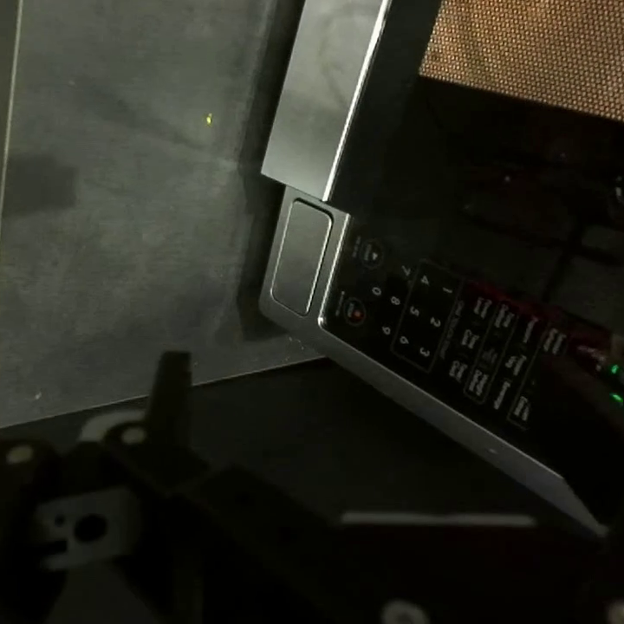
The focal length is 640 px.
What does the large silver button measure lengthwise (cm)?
6.6 centimetres
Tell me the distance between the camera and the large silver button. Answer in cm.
39.2 centimetres
